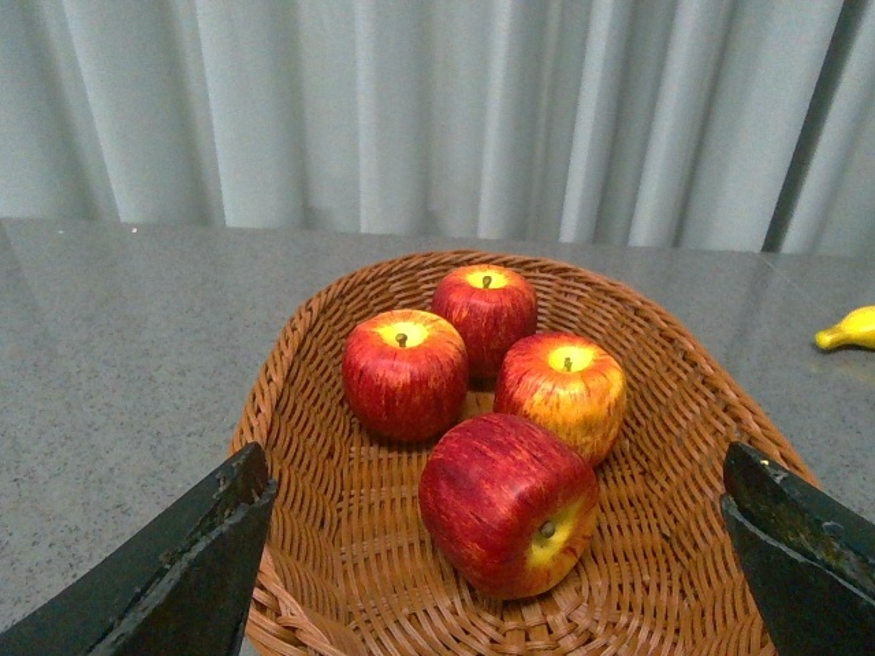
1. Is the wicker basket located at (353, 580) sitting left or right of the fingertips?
left
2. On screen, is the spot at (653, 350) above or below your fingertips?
above
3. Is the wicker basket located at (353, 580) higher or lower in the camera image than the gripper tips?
lower
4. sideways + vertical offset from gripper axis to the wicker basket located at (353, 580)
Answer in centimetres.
left: 4.5, down: 13.8
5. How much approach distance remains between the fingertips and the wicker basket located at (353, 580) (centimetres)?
7.2
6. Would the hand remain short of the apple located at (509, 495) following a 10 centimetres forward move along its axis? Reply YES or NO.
NO
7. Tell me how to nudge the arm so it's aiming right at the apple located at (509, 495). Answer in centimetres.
right: 1.7, down: 7.9
